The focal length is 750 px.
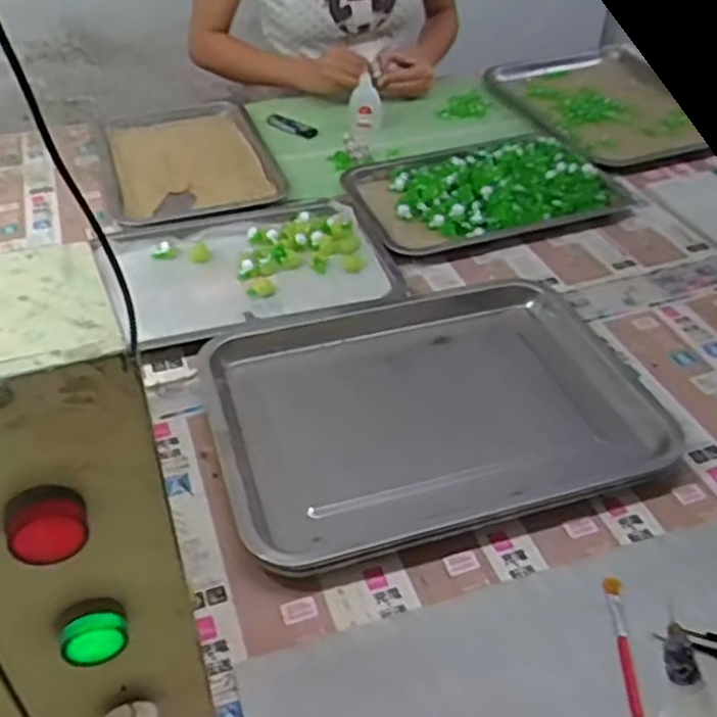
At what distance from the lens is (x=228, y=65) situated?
3.706 ft

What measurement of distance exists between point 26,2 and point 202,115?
1122 millimetres

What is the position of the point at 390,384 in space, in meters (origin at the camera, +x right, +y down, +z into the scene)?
(0.030, 0.024, 0.696)

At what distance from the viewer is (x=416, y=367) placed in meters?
0.694

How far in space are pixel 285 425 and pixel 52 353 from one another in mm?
391

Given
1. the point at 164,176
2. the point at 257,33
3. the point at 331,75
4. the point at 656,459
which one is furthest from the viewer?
the point at 257,33

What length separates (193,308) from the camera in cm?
75.2

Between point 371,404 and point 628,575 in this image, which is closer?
point 628,575

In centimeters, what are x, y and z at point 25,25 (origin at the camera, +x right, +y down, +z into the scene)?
(-83.6, -83.6, 186.9)

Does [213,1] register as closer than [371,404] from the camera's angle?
No

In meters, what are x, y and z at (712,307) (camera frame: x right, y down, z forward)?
(0.364, -0.052, 0.767)

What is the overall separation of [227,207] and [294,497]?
0.432 metres

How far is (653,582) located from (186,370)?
0.415 metres

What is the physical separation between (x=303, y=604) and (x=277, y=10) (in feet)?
3.032

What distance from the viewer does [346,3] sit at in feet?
3.575

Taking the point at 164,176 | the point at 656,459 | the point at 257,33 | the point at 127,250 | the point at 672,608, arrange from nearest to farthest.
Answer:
1. the point at 672,608
2. the point at 656,459
3. the point at 127,250
4. the point at 164,176
5. the point at 257,33

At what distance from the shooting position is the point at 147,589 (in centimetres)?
33.3

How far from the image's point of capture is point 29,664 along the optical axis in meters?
0.331

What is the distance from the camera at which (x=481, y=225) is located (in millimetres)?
826

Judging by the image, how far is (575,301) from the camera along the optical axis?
73.9cm

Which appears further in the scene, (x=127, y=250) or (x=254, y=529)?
(x=127, y=250)

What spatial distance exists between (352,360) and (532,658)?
0.314m

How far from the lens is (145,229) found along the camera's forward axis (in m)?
0.832
